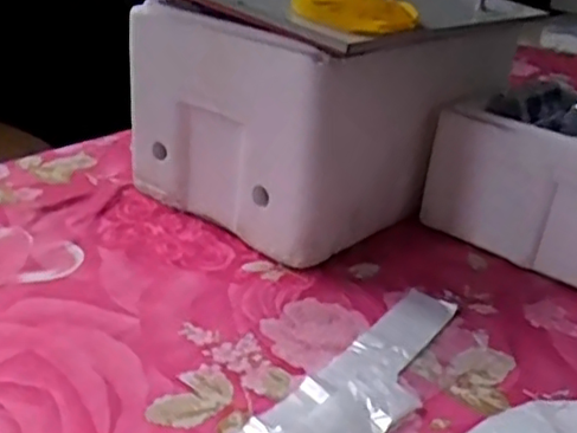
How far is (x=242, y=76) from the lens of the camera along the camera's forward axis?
0.721 m

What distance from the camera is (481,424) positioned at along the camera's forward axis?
1.885 ft

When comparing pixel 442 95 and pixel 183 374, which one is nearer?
pixel 183 374

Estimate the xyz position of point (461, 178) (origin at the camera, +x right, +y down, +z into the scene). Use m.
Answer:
(0.196, -0.043, 0.826)

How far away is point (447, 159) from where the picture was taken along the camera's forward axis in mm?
830

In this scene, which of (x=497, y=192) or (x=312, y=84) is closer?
(x=312, y=84)

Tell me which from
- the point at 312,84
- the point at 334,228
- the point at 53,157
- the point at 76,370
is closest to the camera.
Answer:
the point at 76,370

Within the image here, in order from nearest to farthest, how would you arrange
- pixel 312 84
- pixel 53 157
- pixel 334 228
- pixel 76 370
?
1. pixel 76 370
2. pixel 312 84
3. pixel 334 228
4. pixel 53 157

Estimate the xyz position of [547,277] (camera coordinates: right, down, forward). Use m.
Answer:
(0.285, 0.067, 0.799)

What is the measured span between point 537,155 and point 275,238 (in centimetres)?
28.9

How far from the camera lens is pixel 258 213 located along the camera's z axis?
764 millimetres

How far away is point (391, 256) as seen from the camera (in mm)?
802

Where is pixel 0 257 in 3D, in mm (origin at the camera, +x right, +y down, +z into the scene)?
(-289, 41, 725)

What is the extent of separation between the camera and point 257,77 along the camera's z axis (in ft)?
2.326

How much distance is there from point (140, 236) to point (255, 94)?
0.680 feet

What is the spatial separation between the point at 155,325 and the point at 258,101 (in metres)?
0.241

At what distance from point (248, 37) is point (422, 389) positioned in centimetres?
36.2

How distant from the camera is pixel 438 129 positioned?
816 mm

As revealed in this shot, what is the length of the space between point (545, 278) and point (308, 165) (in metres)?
0.297

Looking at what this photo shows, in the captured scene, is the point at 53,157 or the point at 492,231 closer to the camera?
the point at 492,231

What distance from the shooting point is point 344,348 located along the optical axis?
2.145ft

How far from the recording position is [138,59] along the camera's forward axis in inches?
31.74

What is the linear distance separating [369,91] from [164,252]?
27.1 cm
